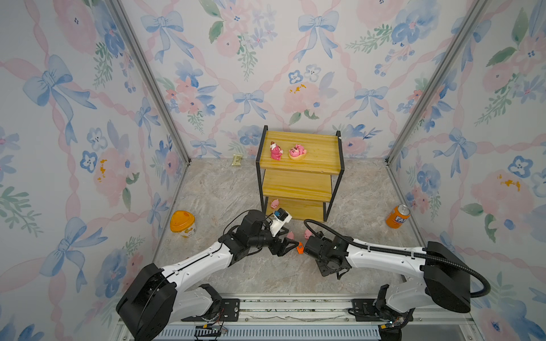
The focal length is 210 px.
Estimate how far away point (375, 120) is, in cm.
105.6
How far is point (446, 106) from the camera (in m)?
0.853
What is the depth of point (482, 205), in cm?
70.1
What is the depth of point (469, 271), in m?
0.407
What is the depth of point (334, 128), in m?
1.107
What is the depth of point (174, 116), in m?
1.040
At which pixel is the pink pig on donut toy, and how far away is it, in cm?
(296, 153), 72.9 cm
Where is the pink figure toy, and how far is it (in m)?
(276, 152), 0.717 m
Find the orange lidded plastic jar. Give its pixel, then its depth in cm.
(182, 222), 85.3 cm
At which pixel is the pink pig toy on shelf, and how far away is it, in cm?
(274, 203), 100.0 cm
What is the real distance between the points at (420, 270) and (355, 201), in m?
0.620
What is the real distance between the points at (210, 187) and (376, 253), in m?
0.845
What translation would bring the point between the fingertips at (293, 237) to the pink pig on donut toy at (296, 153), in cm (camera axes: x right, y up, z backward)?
0.8, 30.2, 5.5
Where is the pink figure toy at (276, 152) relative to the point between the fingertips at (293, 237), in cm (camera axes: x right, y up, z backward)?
-6.1, 30.4, 6.7
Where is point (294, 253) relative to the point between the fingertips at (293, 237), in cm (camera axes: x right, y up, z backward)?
1.4, -9.7, -10.6
